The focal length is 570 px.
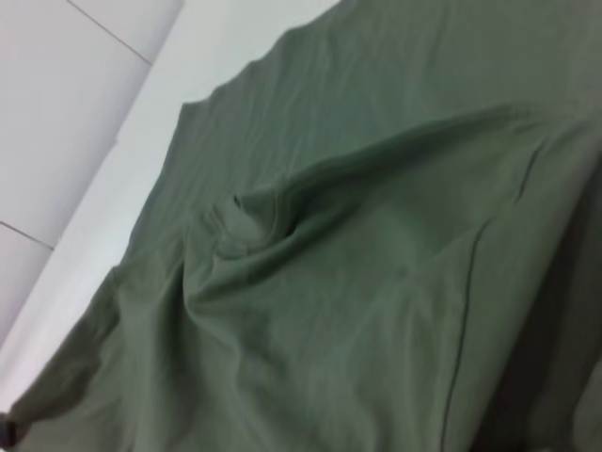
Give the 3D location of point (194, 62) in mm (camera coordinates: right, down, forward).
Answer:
(-168, -247, 857)

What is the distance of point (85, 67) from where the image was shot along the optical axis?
3.380 ft

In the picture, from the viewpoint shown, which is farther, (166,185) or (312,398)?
(166,185)

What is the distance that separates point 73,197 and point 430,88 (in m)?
0.798

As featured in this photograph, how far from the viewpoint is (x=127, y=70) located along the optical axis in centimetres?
107.8

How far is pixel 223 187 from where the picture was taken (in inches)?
20.82

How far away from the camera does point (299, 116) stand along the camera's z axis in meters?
0.494

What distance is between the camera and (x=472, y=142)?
314mm

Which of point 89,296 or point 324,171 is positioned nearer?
point 324,171

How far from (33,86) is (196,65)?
0.325 m

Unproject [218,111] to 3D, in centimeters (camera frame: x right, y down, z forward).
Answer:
(-10.0, -13.2, 64.9)

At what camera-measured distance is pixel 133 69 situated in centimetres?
108.5

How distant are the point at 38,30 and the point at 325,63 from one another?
70.4 cm

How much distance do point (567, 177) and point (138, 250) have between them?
1.520 ft

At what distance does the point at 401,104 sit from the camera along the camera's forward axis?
0.386m

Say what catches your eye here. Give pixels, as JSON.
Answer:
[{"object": "shirt", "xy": [377, 282]}]

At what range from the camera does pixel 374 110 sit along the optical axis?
1.337ft

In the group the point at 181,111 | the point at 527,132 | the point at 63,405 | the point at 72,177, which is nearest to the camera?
the point at 527,132
